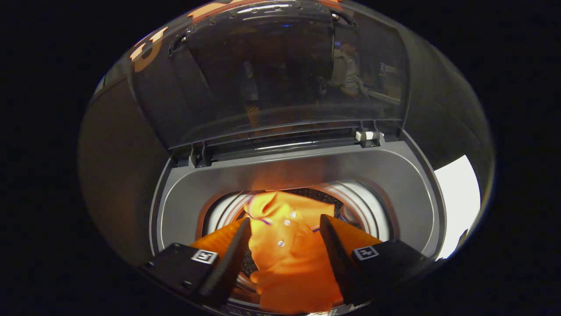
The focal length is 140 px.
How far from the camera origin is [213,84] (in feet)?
0.528

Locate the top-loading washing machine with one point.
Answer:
[307, 169]

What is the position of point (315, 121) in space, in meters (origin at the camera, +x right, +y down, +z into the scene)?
(0.049, -0.070, 0.213)

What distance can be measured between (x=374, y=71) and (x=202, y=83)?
0.275 metres

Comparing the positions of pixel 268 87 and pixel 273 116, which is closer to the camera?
pixel 268 87

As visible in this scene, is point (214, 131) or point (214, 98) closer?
point (214, 98)

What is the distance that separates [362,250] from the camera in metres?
0.062

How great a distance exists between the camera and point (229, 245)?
0.282 feet

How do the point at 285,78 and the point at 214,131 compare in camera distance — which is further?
the point at 214,131

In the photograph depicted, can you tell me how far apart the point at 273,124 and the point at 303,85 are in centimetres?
8.5

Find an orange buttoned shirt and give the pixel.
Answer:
(289, 263)

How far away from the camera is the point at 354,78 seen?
162 millimetres

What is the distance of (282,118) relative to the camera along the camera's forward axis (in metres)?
0.210

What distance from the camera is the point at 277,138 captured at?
9.01 inches

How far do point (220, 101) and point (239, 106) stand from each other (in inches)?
1.27

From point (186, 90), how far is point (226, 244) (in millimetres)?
246

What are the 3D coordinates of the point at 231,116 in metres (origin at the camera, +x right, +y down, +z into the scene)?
(-0.084, -0.079, 0.203)

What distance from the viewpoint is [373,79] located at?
0.517 feet

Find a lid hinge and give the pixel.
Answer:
(200,154)

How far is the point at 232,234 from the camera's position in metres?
0.106
